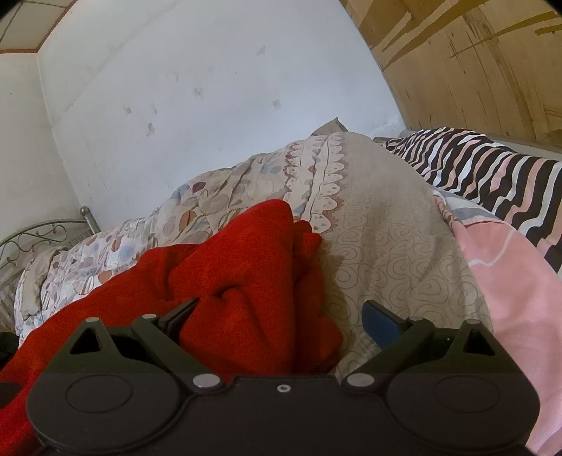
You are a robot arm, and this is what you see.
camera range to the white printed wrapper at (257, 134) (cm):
not in this picture
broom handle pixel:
can't see any broom handle
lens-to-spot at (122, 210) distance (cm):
168
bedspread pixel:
(386, 253)
